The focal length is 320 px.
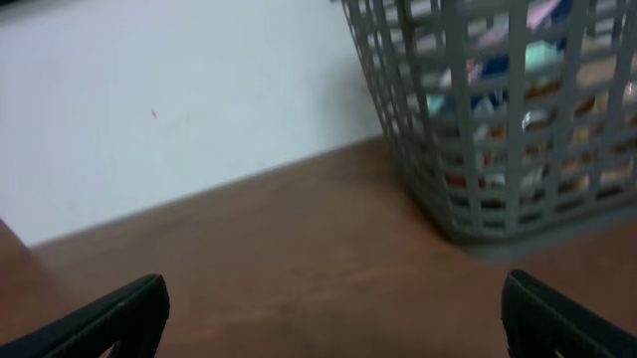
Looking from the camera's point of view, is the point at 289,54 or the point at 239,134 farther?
the point at 239,134

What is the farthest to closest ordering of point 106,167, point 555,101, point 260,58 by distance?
1. point 106,167
2. point 260,58
3. point 555,101

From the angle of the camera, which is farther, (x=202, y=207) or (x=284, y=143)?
(x=284, y=143)

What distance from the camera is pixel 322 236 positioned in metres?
0.41

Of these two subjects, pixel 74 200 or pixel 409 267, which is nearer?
pixel 409 267

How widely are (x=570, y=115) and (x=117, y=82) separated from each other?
0.60 meters

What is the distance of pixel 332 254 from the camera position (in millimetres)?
374

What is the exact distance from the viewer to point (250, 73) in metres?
0.55

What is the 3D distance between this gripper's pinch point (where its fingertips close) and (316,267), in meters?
0.27

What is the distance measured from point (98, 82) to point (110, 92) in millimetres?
24

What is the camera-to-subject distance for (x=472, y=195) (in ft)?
0.85

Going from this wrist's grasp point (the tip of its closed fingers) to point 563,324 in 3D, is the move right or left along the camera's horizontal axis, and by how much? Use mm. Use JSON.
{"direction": "right", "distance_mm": 50}

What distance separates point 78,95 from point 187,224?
27.9cm

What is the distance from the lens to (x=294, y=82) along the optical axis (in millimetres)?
568

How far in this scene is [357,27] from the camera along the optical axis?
32.6 cm

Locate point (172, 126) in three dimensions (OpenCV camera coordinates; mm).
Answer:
(-264, -93, 572)

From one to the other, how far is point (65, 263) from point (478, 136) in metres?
0.64

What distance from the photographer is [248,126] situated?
23.30 inches

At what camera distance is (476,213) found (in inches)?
10.57

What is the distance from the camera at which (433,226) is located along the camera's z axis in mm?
368

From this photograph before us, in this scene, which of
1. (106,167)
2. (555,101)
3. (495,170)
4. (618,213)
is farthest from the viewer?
(106,167)

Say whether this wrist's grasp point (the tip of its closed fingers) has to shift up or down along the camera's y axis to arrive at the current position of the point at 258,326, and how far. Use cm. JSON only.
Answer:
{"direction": "down", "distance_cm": 10.9}

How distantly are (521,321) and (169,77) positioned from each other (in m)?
0.58

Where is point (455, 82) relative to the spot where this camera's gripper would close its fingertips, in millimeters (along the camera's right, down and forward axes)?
(87, -96, 111)

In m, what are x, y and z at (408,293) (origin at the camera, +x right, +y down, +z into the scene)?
(0.081, 0.106, 0.298)

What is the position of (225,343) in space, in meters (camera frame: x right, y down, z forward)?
(-0.091, 0.156, 0.305)

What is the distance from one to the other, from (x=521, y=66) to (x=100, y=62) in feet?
1.92
